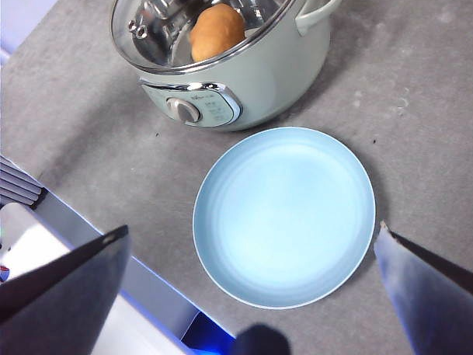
**Question:** Distance from the end of the fingers to the plate at column 283, row 215, please. Tell me briefly.
**Answer:** The fingertips are 261 mm from the plate at column 283, row 215.

**Question:** Distance from the end of the fingers to the potato at column 217, row 30, please. Tell me briefly.
**Answer:** The fingertips are 326 mm from the potato at column 217, row 30.

**Question:** Distance from the end of the fingers to the steamer at column 264, row 83, please. Tell me briefly.
**Answer:** The fingertips are 268 mm from the steamer at column 264, row 83.

**Question:** Distance from the end of the fingers to the lid at column 155, row 21, please. Tell me briefly.
**Answer:** The fingertips are 383 mm from the lid at column 155, row 21.

